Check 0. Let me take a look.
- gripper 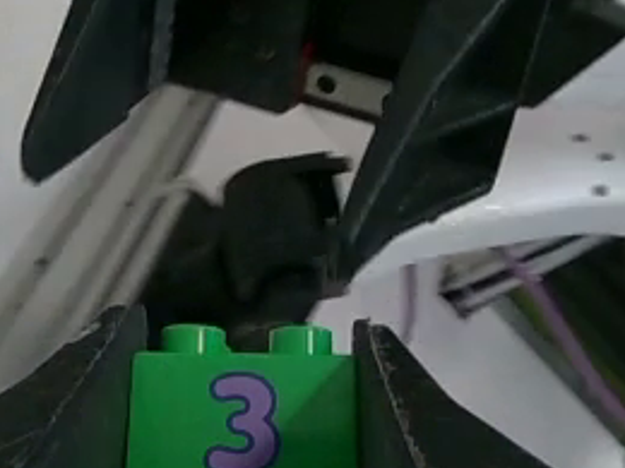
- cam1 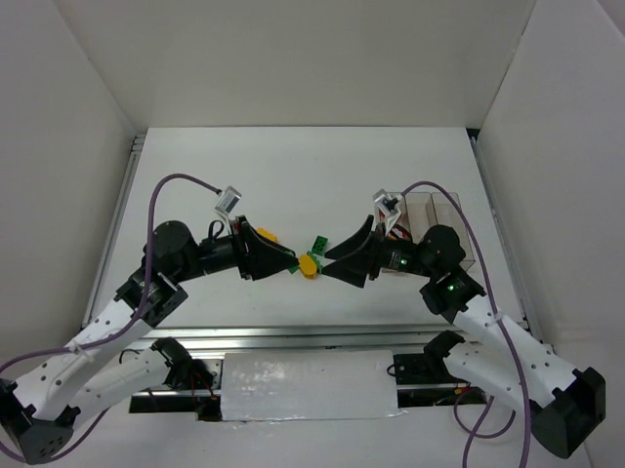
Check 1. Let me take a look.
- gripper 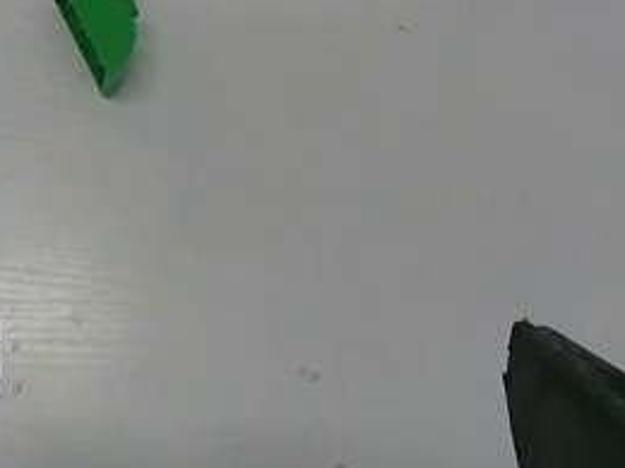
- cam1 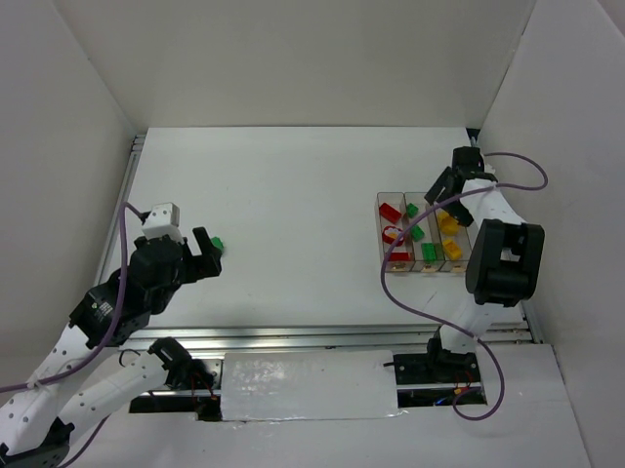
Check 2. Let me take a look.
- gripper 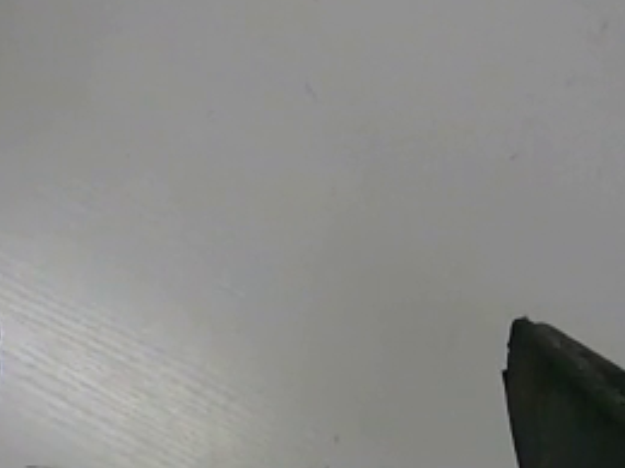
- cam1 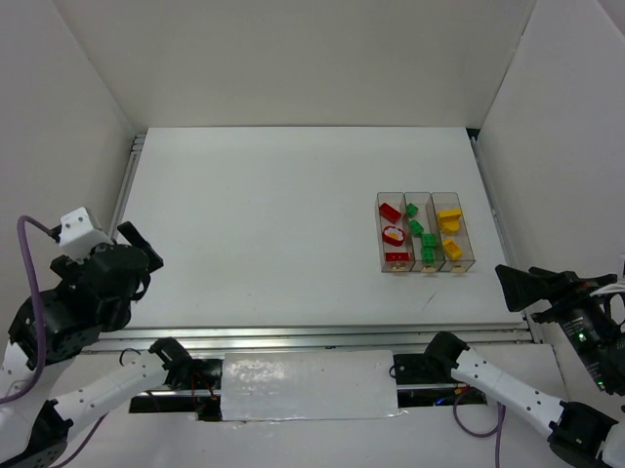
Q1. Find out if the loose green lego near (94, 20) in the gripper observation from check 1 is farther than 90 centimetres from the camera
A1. no

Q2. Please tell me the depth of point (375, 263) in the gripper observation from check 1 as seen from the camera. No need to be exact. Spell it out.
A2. forty-one centimetres

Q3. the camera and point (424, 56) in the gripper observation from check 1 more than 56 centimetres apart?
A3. no

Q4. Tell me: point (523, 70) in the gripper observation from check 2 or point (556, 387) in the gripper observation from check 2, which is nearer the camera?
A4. point (556, 387) in the gripper observation from check 2

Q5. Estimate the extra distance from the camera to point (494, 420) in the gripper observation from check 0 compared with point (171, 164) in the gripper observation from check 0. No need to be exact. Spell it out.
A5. sixteen centimetres

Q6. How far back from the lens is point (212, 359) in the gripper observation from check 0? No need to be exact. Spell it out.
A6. twelve centimetres

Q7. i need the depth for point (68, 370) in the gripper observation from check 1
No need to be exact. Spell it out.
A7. thirty-seven centimetres

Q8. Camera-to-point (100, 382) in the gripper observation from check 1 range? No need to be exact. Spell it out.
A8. thirty-seven centimetres

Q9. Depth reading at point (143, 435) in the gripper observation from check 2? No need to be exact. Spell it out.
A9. forty-four centimetres

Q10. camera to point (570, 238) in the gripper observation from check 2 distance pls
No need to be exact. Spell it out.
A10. fifty-one centimetres

